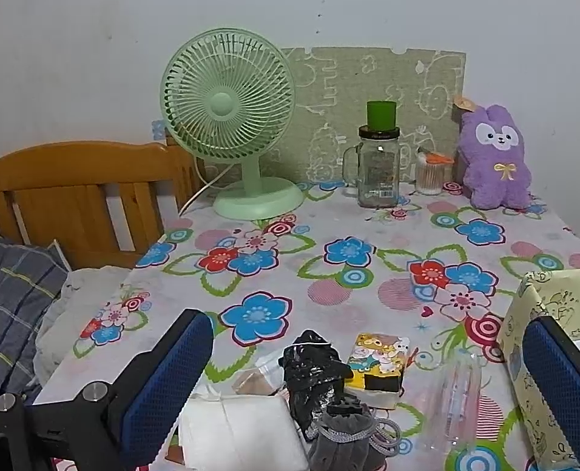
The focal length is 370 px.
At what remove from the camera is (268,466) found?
0.231 m

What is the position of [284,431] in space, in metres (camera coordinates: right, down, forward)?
(-0.010, 0.148, 0.256)

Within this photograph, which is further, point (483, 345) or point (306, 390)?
point (483, 345)

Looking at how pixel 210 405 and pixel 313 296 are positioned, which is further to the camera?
pixel 313 296

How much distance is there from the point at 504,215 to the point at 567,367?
604 millimetres

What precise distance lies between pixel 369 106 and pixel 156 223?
1.878 feet

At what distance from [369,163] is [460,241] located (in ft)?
0.676

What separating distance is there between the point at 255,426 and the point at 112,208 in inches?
31.74

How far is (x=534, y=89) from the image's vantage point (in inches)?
24.48

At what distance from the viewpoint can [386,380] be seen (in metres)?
0.290

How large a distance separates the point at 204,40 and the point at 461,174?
559 millimetres

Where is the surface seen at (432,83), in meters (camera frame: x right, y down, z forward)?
(0.278, -0.304, 0.664)

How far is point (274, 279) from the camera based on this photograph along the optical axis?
0.487m

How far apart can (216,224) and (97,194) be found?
0.437m

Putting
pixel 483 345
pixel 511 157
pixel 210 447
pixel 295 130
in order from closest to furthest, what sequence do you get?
pixel 210 447
pixel 483 345
pixel 511 157
pixel 295 130

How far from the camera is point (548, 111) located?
0.637 m

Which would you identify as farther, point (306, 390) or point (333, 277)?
point (333, 277)

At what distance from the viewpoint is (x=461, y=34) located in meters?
0.605

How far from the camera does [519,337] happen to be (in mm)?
267

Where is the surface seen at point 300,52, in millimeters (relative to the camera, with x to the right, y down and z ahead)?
(9, -360, 679)

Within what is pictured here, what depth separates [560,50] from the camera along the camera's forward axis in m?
0.568

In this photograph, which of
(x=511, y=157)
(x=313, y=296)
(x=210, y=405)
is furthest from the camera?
(x=511, y=157)

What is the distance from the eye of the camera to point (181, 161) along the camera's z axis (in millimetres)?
776
